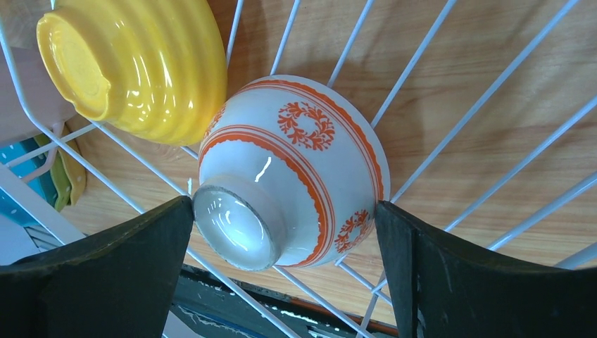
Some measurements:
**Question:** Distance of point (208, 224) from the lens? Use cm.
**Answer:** 14.2 cm

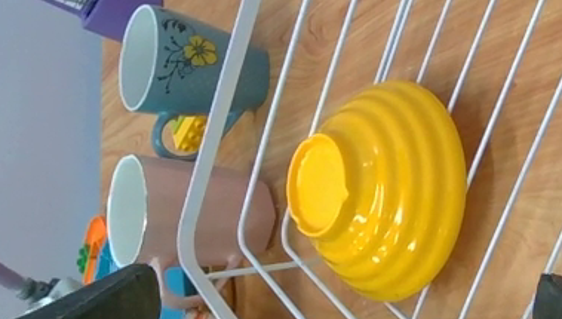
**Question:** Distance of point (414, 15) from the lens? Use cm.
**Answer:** 40.4 cm

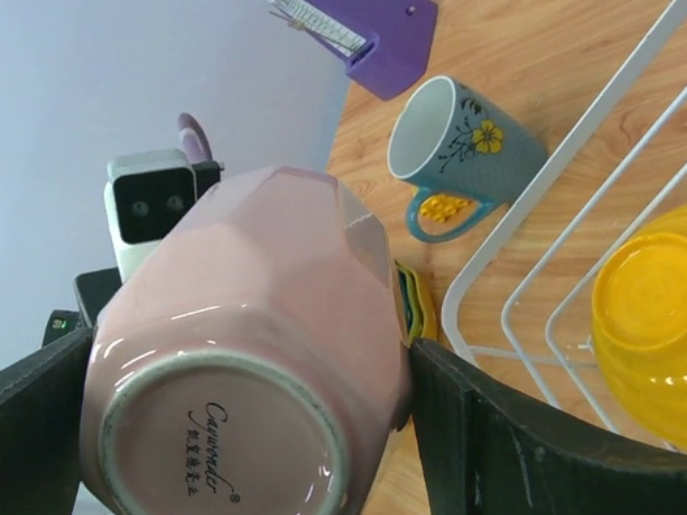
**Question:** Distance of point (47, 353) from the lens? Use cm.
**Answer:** 11.5 cm

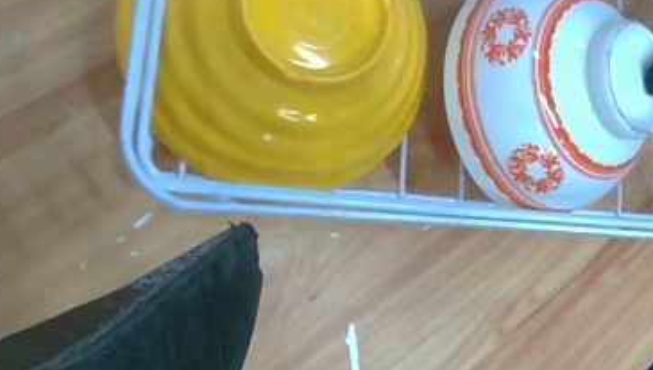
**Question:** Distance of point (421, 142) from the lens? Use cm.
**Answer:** 36.8 cm

